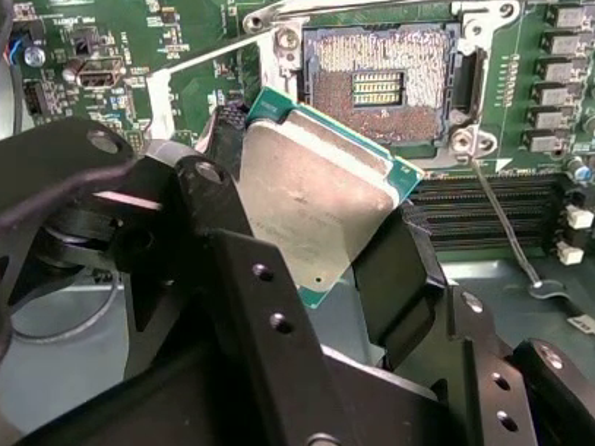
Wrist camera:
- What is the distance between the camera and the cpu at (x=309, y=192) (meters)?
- ~0.148 m
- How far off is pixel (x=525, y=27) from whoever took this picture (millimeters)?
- ~222 mm
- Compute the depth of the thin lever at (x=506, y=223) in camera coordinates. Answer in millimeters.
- ~271 mm
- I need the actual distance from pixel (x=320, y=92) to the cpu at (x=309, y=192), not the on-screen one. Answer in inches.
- ~3.7 in
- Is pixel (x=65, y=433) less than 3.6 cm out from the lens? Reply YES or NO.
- NO
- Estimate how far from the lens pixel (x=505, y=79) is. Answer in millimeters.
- ~233 mm
